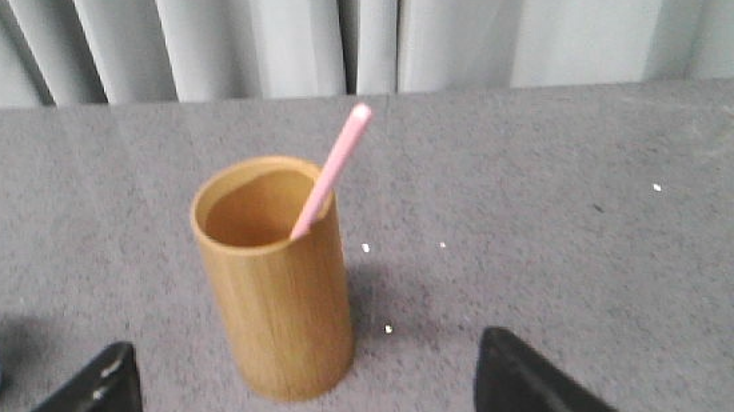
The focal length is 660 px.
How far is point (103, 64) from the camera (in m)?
0.723
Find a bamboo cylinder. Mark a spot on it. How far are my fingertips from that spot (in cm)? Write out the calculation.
Where the fingertips would meet: pixel (319, 384), depth ≈ 11.7 cm
Bamboo cylinder: pixel (282, 292), depth ≈ 34.1 cm
Forward = object depth − fingertip depth = 34.1 − 11.7 = 22.4 cm
Right of the fingertips ≈ -1.4 cm
Down from the fingertips ≈ 1.4 cm
Distance = √(forward² + right² + down²) = √(22.4² + (-1.4)² + 1.4²) = 22.5 cm
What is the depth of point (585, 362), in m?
0.404
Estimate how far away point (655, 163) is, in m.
0.541
